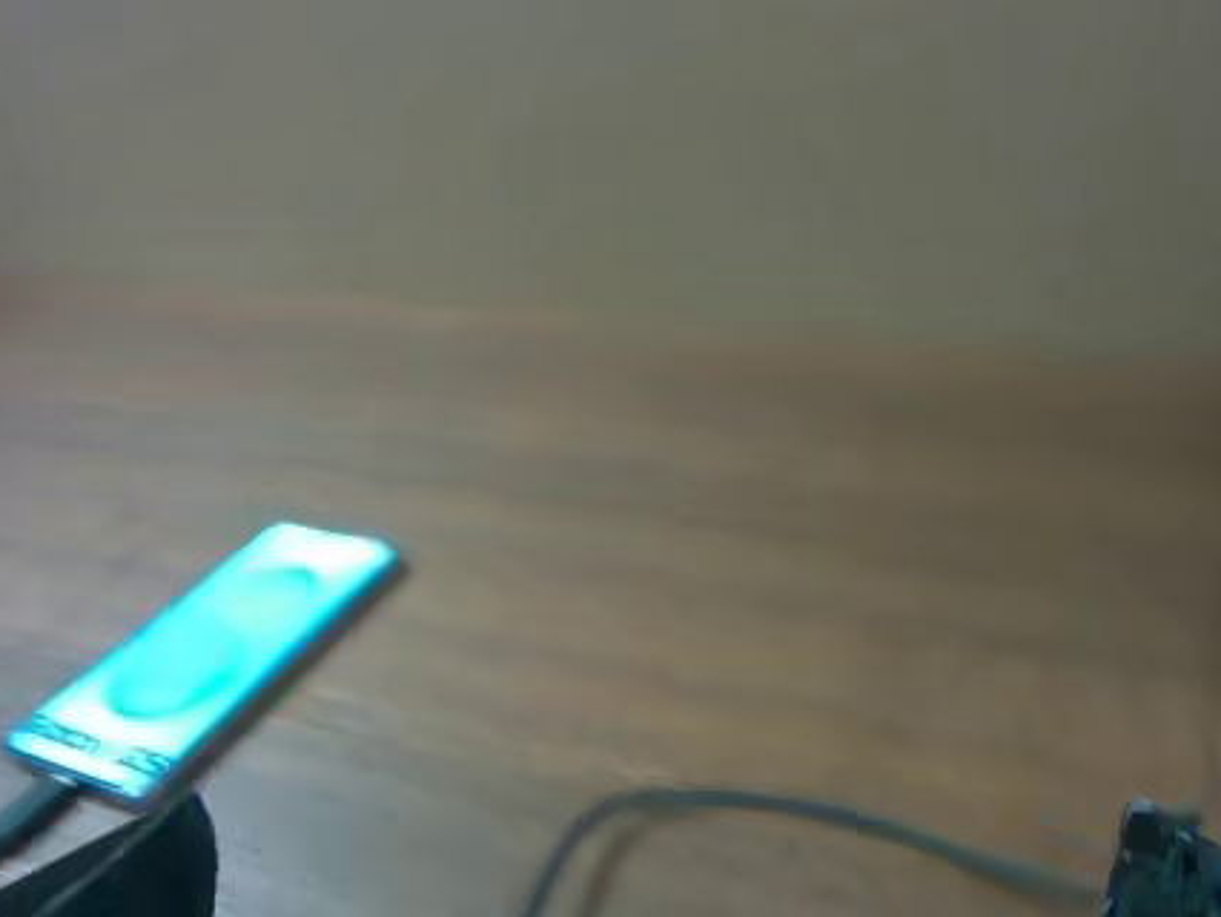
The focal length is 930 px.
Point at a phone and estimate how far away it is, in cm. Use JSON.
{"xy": [130, 732], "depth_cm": 31.3}
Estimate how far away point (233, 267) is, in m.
0.71
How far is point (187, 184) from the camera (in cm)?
68.2
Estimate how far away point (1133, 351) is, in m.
0.55
